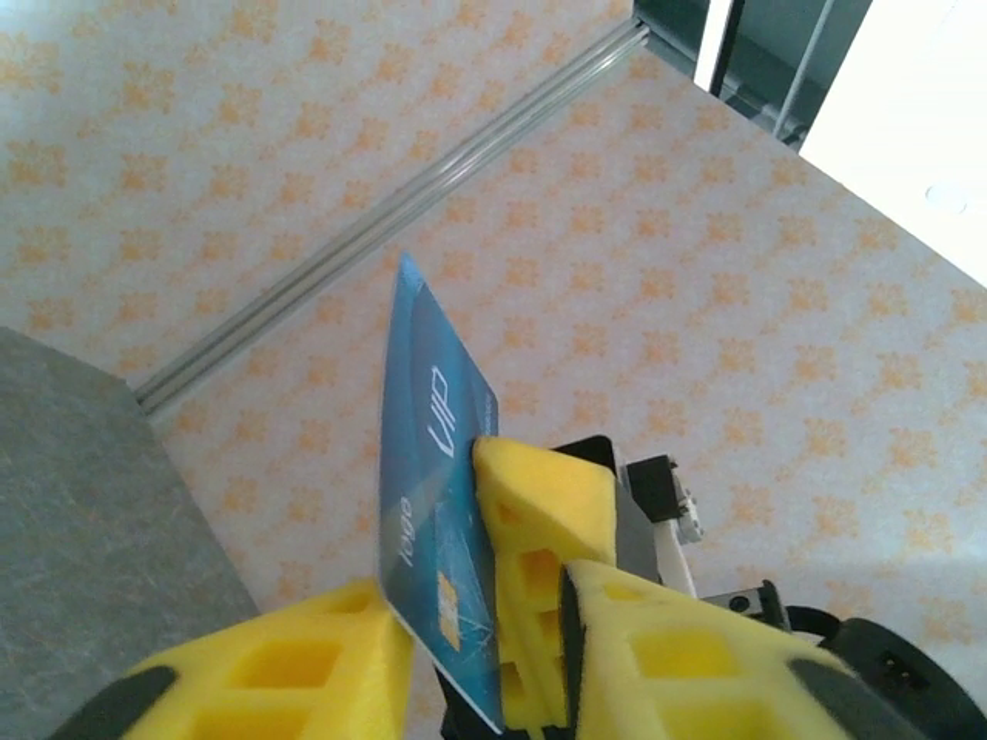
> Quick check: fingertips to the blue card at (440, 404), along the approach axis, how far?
1.7 in
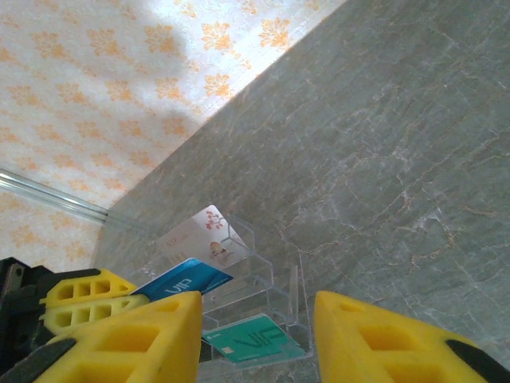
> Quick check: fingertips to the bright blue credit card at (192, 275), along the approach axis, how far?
4.3 in
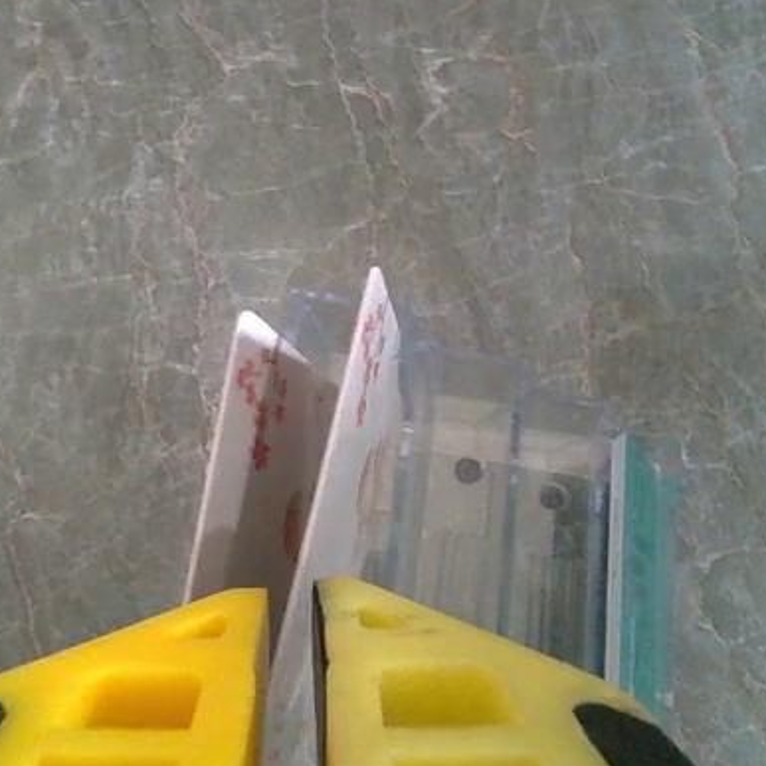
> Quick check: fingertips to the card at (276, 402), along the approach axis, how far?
1.7 in
